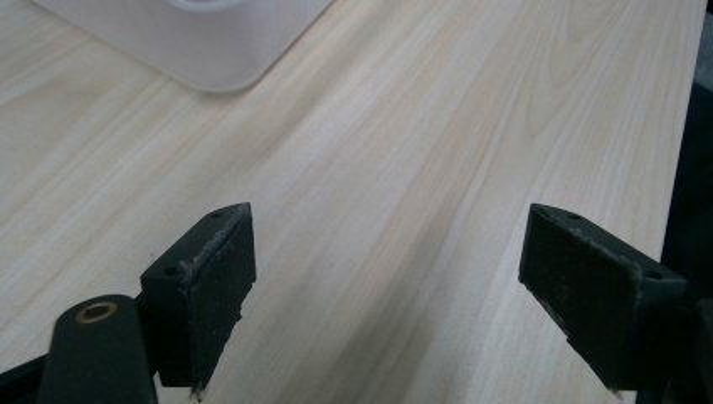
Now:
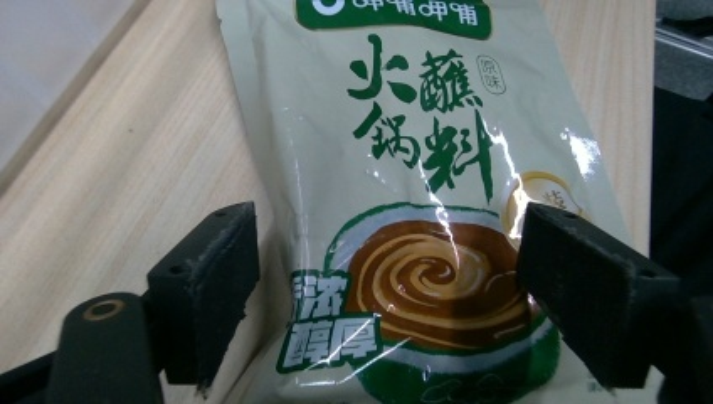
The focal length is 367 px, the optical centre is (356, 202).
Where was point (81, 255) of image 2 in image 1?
[364, 50]
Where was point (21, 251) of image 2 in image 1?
[333, 41]
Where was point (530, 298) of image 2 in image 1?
moved
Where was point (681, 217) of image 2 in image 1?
[705, 170]
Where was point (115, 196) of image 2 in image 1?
[380, 29]
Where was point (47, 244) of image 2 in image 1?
[346, 42]
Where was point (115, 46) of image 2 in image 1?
out of view
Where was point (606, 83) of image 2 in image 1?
[668, 39]
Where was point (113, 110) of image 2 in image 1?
out of view
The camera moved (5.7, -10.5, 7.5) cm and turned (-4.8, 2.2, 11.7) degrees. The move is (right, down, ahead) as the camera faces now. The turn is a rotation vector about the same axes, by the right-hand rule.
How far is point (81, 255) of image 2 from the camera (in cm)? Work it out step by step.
Same point in image 1: (364, 50)
Lens distortion: small
With the camera's turn undone = (364, 50) rotated by (4.8, -2.2, -11.7) degrees = (315, 16)
Parallax in y = 16 - 255 = -239 px
Pixels from centre = 16 - 202 = -186 px
Depth = (focal length × move down - pixels from centre × move ahead) / parallax = (367 × (-10.5) - (-186) × 7.5) / (-239) = (-3853.5 - (-1395)) / (-239) = -2458.5 / (-239) = 10.3 cm
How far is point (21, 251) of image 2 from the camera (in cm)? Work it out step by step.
Same point in image 1: (333, 41)
Lens distortion: small
With the camera's turn undone = (333, 41) rotated by (4.8, -2.2, -11.7) degrees = (281, 12)
Parallax in x = 281 - 21 = 260 px
Pixels from centre = 281 - 356 = -75 px
Depth = (focal length × move right - pixels from centre × move ahead) / parallax = (367 × 5.7 - (-75) × 7.5) / 260 = (2091.9 - (-562.5)) / 260 = 2654.4 / 260 = 10.2 cm
